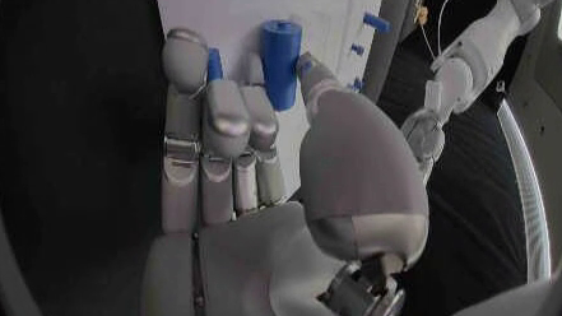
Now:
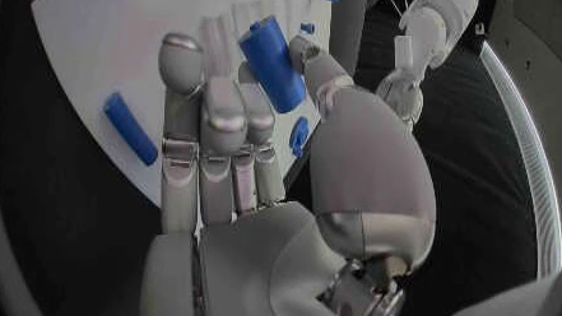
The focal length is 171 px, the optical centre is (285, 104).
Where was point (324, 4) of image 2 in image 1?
[369, 31]
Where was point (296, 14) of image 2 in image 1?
[349, 35]
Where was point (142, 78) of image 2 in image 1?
[229, 47]
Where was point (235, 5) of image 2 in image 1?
[310, 13]
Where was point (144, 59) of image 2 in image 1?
[235, 31]
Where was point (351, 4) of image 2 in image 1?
[387, 37]
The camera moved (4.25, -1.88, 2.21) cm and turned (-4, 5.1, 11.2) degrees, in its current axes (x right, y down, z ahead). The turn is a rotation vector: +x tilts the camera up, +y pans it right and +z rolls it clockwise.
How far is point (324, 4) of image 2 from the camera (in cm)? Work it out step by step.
Match in image 1: (369, 31)
Lens distortion: too large to triangulate
Depth ≈ 29.4 cm
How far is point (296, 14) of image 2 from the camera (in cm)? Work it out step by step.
Match in image 1: (349, 35)
Lens distortion: too large to triangulate
Depth ≈ 22.7 cm
